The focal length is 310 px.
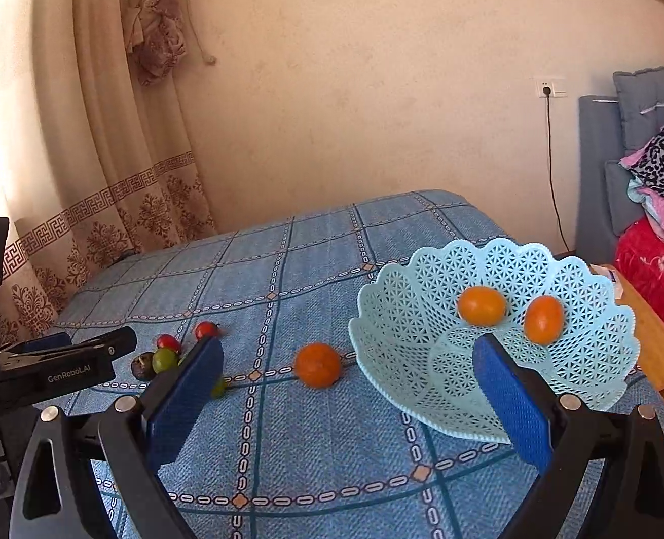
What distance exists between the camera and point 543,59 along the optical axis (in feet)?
2.812

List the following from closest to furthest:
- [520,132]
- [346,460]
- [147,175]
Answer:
1. [346,460]
2. [147,175]
3. [520,132]

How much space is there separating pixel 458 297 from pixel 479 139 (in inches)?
42.00

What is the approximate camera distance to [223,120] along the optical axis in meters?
1.070

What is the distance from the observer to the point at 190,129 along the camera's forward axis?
1.081 meters

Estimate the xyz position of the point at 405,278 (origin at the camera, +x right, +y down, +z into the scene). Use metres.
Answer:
(0.066, 0.009, 0.276)

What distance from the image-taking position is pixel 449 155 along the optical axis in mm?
1111

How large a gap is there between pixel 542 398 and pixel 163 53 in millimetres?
1202

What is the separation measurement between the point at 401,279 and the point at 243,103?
1075mm

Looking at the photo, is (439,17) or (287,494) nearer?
(287,494)

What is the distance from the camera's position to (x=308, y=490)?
173 millimetres

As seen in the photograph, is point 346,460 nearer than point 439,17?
Yes

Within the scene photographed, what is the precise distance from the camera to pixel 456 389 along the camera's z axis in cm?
20.4

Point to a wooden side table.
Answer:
[653, 350]

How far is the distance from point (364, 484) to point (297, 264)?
31.6cm

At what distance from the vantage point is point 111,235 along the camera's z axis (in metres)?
0.674

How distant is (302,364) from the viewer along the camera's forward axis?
246mm

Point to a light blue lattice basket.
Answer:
(587, 359)

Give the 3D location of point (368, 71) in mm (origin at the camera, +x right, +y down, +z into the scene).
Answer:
(129, -725, 972)
